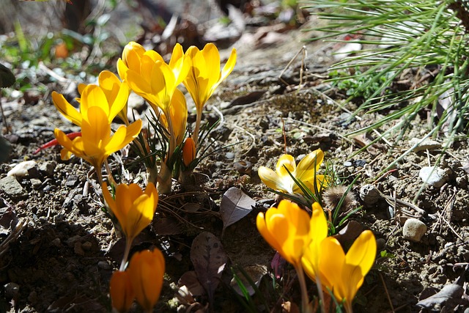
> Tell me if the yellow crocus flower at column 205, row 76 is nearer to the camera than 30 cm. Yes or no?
No.
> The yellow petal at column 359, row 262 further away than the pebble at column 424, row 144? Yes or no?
No.
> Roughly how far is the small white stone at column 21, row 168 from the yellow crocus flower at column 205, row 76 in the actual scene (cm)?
I get 15.1 cm.
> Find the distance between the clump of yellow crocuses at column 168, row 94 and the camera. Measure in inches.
Around 15.9 in.
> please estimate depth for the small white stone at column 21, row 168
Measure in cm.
Estimated at 49.0 cm.
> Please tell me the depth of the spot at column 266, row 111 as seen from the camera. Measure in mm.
It's 550 mm away.
